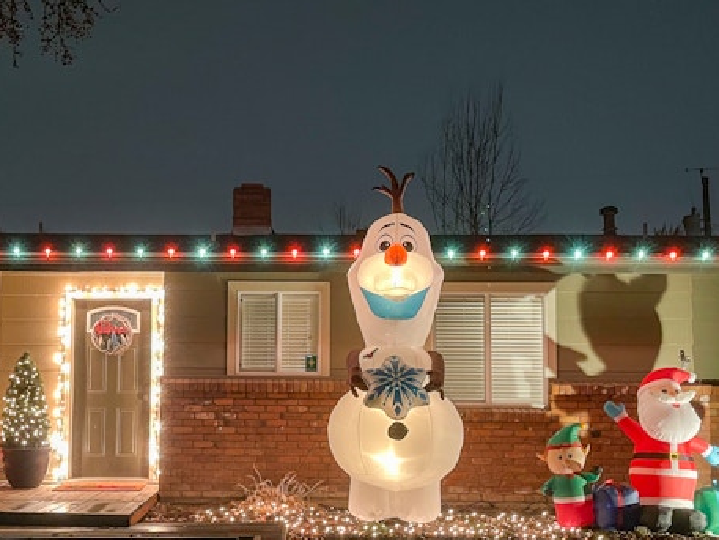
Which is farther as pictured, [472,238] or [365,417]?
[472,238]

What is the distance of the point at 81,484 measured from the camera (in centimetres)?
1034

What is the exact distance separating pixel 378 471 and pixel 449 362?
3112mm

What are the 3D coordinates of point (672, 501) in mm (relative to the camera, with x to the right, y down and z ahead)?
(2901, 2163, 8726)

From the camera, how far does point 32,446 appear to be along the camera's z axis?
386 inches

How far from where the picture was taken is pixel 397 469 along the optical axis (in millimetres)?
7565

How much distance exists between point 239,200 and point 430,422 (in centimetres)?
479

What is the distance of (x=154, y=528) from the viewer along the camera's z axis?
26.0 ft

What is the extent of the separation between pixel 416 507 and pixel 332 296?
333cm

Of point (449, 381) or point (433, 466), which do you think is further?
point (449, 381)

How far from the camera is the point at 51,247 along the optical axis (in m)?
9.57

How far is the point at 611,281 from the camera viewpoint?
10.6 meters

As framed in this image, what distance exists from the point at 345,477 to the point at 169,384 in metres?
2.24

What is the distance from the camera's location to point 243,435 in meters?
10.1

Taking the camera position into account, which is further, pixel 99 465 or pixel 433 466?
pixel 99 465

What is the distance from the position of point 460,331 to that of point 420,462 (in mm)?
3187

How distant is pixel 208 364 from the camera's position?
10.3m

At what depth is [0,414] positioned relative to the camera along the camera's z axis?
1032cm

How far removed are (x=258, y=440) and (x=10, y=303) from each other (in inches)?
142

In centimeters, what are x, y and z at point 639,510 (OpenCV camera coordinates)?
(261, 226, 874)

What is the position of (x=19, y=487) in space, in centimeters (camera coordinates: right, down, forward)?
(-379, 242, 982)
